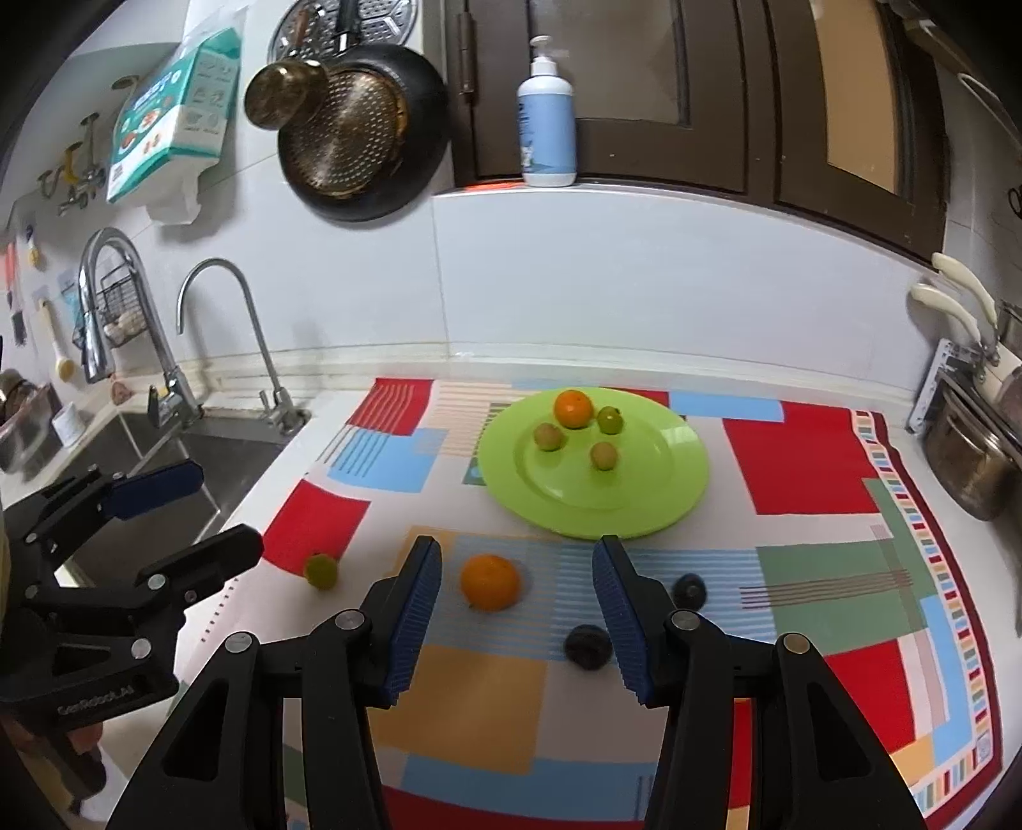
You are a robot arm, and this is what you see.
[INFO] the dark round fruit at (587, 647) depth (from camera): 20.8 cm
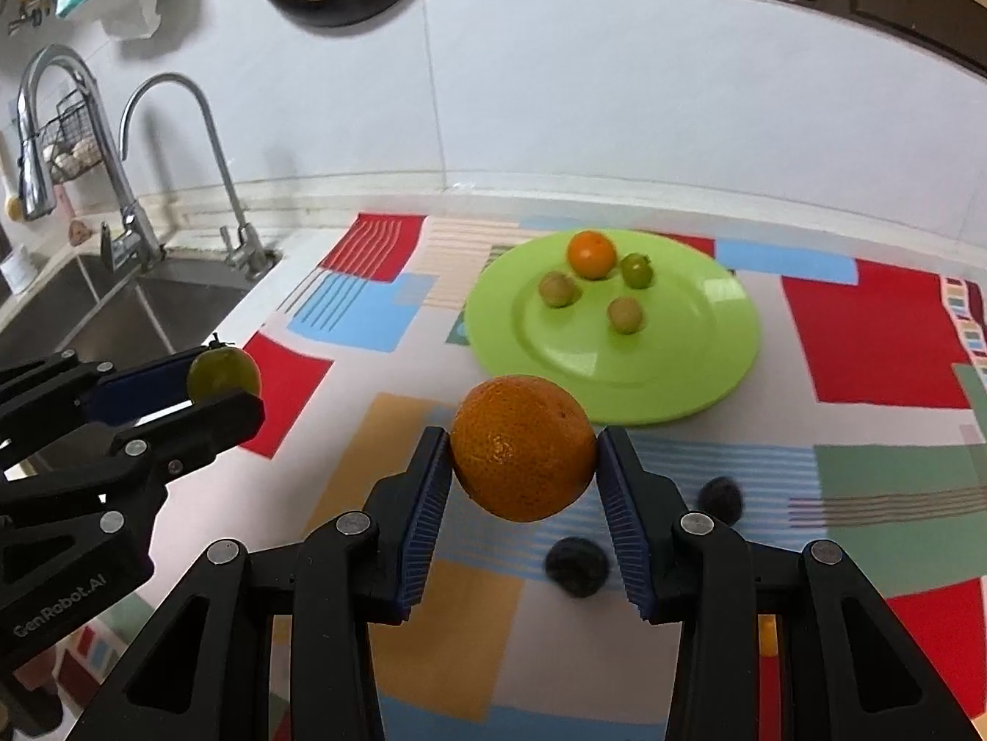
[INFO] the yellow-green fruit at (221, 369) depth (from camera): 12.0 cm
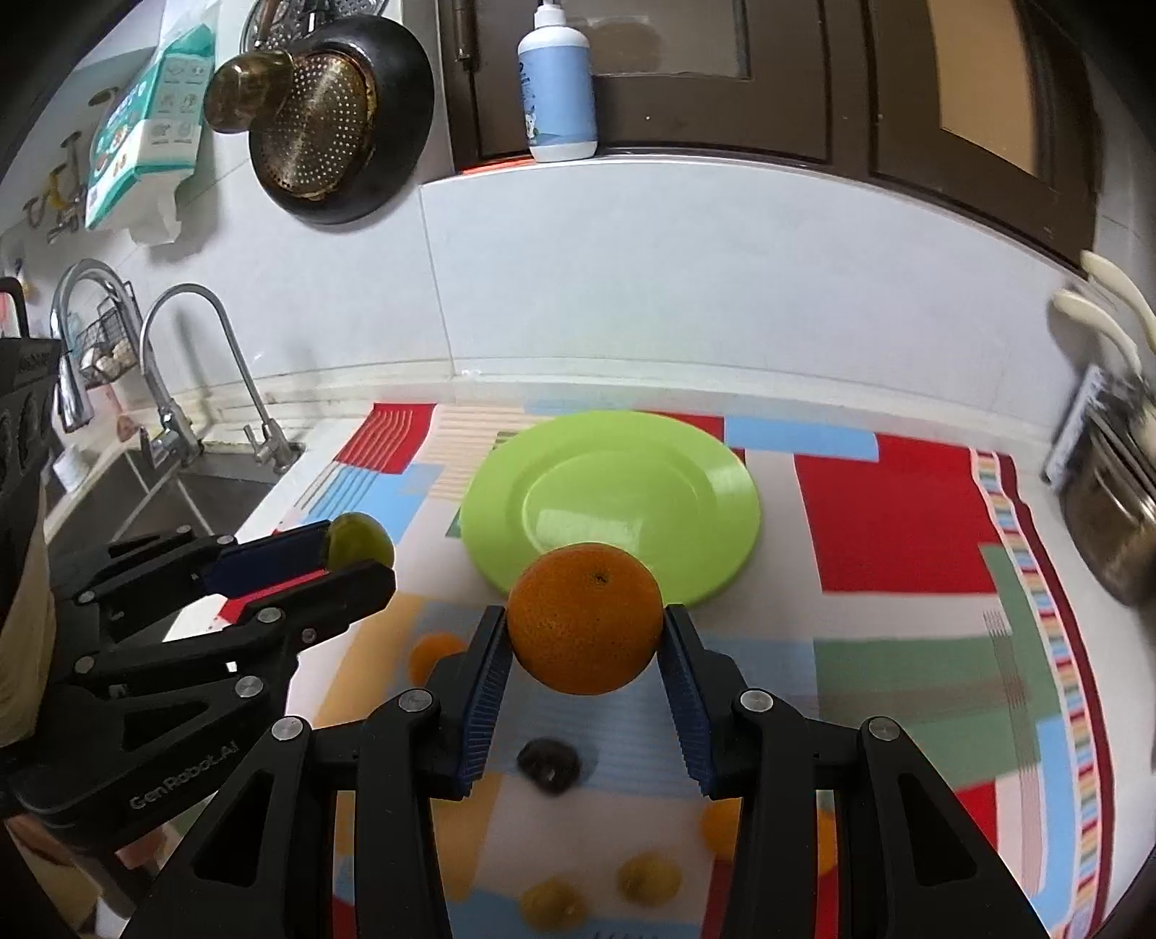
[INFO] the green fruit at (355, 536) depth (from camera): 13.6 cm
